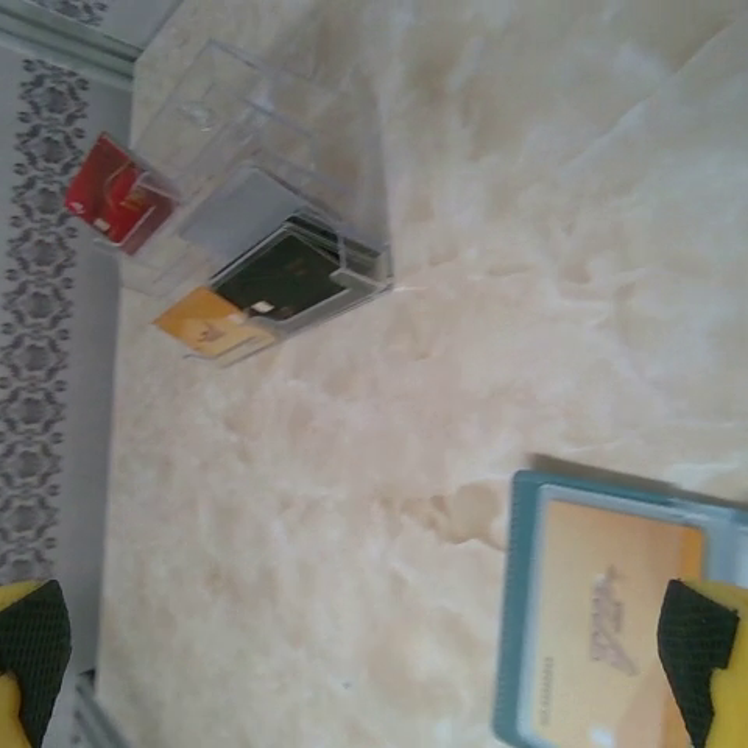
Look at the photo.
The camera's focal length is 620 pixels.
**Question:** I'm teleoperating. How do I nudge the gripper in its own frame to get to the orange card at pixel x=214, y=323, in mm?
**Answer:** 95 mm to the left, then 68 mm down, then 308 mm forward

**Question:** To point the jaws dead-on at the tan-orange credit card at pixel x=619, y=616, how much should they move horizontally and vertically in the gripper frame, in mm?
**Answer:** 84 mm to the right, then 84 mm down

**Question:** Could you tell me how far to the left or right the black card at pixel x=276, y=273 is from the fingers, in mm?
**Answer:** 45 mm to the left

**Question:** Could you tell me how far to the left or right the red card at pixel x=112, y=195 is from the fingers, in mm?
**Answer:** 152 mm to the left

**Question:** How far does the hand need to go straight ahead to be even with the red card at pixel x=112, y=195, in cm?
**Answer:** 31.8 cm

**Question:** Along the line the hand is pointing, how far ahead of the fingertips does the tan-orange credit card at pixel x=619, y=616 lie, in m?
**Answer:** 0.077 m

